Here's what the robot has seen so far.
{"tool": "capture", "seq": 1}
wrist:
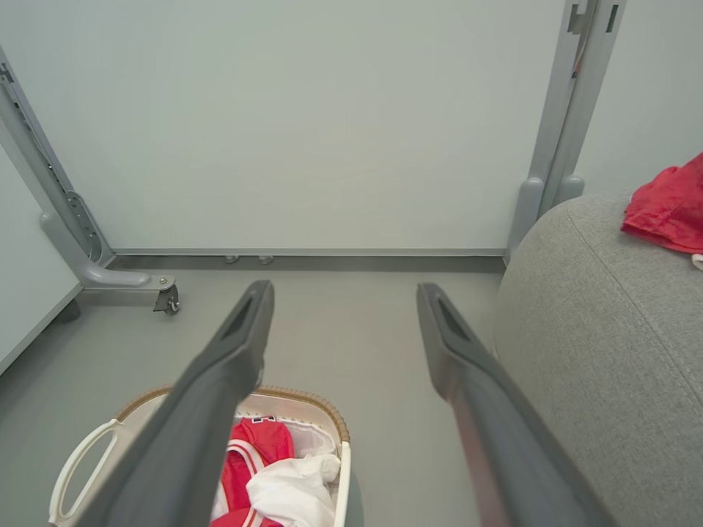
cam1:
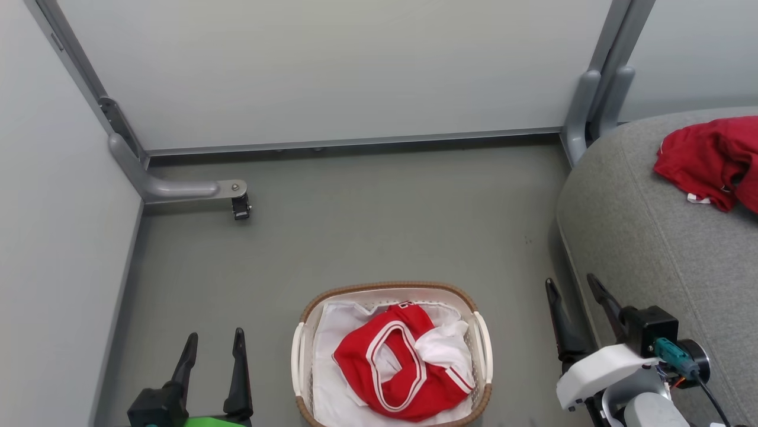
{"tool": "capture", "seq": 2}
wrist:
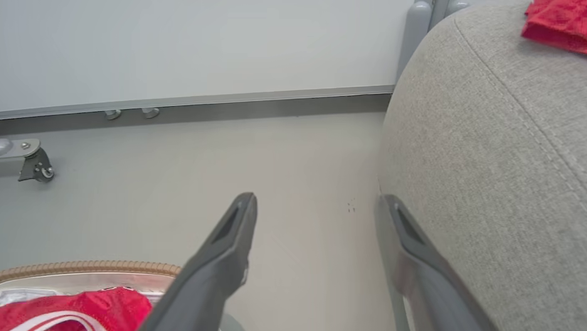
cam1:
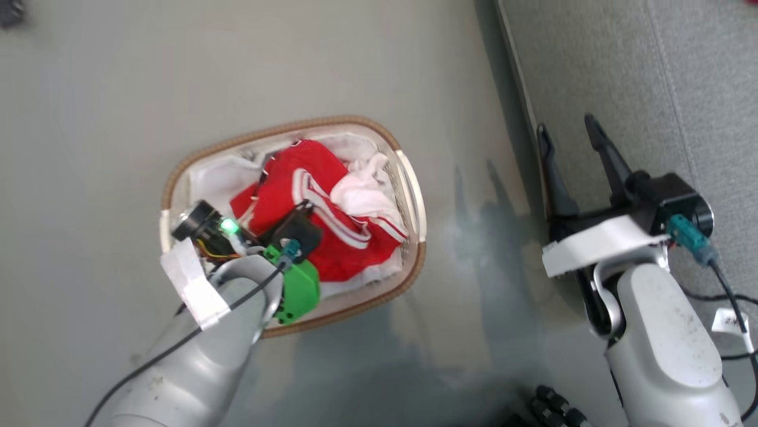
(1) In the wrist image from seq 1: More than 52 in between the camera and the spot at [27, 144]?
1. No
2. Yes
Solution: 1.
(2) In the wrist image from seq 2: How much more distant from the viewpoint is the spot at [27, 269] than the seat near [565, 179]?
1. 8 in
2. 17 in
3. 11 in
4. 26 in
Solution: 1.
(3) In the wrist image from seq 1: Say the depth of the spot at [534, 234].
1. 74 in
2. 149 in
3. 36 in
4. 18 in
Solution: 4.
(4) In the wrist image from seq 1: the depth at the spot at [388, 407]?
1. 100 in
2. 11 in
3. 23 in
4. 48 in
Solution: 3.
